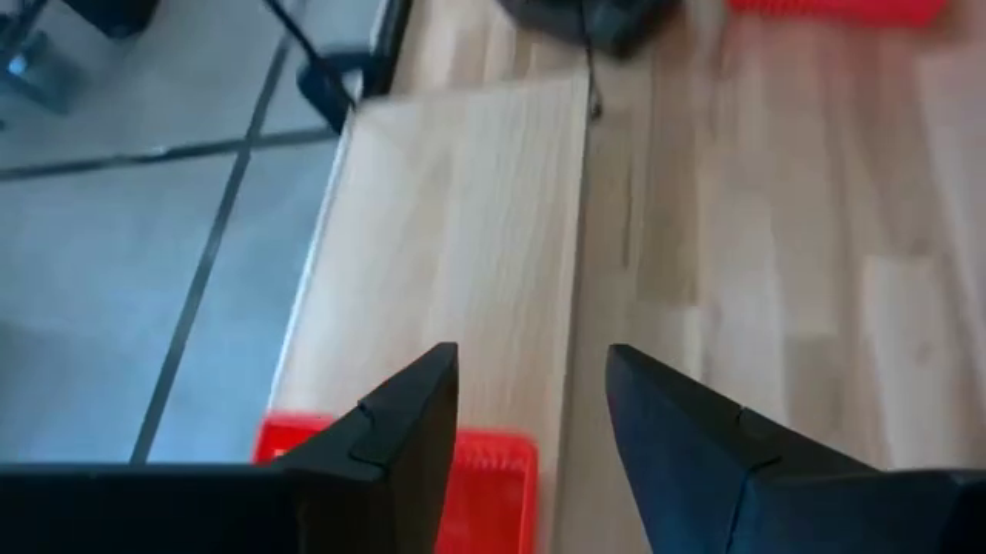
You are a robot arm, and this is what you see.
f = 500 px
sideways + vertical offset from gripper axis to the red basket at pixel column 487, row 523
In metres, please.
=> Left 0.015 metres, then down 0.156 metres.
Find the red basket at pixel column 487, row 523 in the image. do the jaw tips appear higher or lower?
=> Higher.
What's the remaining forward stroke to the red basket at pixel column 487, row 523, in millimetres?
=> About 108 millimetres.
